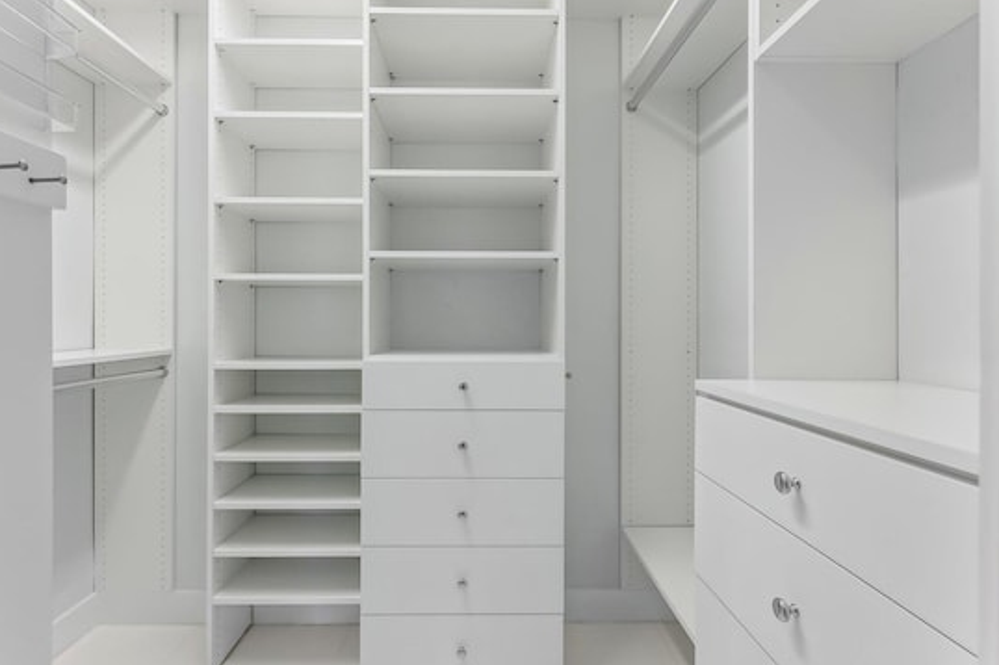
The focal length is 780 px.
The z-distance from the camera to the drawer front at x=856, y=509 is 1.22 m.
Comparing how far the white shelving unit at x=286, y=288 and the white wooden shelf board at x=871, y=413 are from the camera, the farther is the white shelving unit.
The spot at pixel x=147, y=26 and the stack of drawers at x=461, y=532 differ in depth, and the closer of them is the stack of drawers at x=461, y=532.
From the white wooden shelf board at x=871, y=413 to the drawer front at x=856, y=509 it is 0.19 m.
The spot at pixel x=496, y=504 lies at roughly 2.39 m from the camera.
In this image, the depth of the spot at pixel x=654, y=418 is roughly 3.00 m.
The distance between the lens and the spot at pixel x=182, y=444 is 2.98 m.
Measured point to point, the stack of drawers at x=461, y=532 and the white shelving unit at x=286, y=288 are 1.18 m apart.
